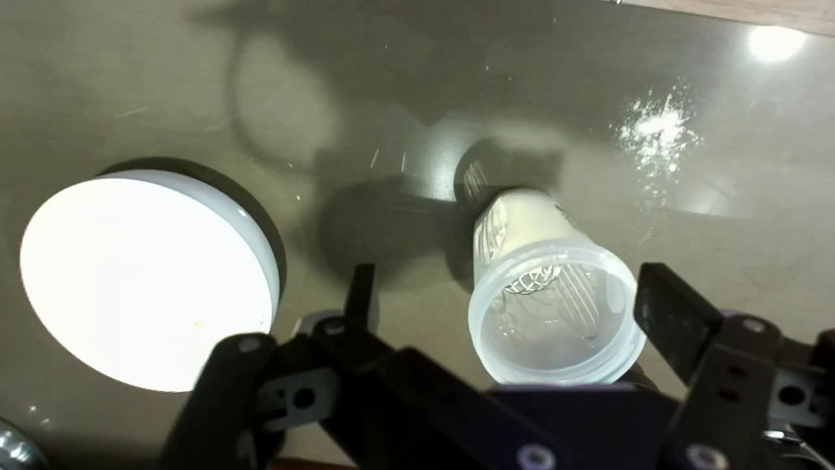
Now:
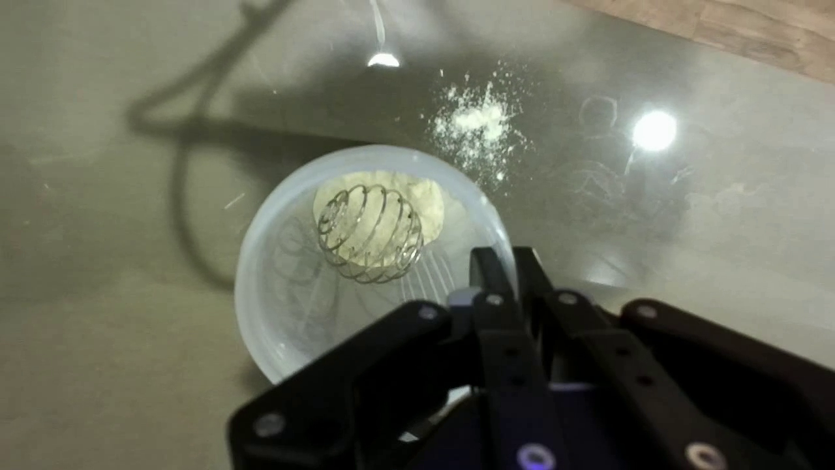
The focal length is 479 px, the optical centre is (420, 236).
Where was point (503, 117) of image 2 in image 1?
[679, 120]
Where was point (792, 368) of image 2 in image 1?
on the gripper
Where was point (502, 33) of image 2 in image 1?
[683, 52]
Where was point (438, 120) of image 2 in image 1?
[624, 127]
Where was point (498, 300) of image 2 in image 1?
on the gripper
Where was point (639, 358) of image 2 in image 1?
on the gripper
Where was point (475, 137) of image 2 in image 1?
[653, 138]
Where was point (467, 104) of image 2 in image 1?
[649, 113]
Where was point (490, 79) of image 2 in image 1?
[670, 91]
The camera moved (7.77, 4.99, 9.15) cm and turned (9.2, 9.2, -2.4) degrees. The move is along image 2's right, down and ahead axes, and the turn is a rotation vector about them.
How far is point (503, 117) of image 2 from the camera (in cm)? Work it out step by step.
Same point in image 1: (679, 120)
Lens distortion: small
With the camera's turn undone = (679, 120) rotated by (-9.2, -9.2, 2.4) degrees = (585, 213)
Parallax in y = 213 - 117 = 96 px
Pixels from centre = 213 - 236 = -23 px
Depth = (focal length * move down - pixels from centre * move ahead) / parallax = (479 * 4.99 - (-23) * 9.15) / 96 = (2390.21 - (-210.45)) / 96 = 2600.66 / 96 = 27.1 cm
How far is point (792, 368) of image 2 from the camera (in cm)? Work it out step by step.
Same point in image 1: it moves with the camera, so can't triangulate
Depth by eye ≈ 10.0 cm
